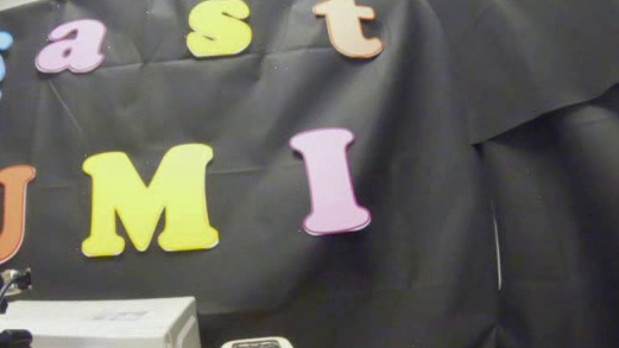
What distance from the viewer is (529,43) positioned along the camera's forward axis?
2.600ft

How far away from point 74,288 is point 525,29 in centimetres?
138.9

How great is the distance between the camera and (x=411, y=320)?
88.9 centimetres

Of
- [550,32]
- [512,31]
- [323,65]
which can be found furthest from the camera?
[323,65]

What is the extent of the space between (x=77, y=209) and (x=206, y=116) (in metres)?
0.452

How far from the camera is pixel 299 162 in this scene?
99.7cm

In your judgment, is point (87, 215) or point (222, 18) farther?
point (222, 18)

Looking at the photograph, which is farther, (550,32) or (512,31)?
(512,31)

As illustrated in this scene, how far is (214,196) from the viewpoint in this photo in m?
0.945

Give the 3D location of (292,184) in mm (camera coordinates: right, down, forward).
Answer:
(-42, 31, 970)

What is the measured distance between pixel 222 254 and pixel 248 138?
1.172ft

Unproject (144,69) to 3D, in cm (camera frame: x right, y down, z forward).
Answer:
(-47.7, -37.3, 102.4)

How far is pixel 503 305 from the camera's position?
2.875ft

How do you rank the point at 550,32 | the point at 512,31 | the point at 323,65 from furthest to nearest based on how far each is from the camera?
the point at 323,65
the point at 512,31
the point at 550,32

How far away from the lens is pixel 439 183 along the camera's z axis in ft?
3.293

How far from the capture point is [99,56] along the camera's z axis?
0.989m

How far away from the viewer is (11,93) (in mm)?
898

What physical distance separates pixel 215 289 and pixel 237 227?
183 mm

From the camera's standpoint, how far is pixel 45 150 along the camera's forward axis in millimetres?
877

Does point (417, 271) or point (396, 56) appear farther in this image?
point (396, 56)

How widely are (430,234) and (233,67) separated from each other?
76.6 cm

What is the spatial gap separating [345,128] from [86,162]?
715 mm

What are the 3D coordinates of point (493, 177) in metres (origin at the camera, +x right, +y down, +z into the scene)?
(0.513, -0.006, 0.971)
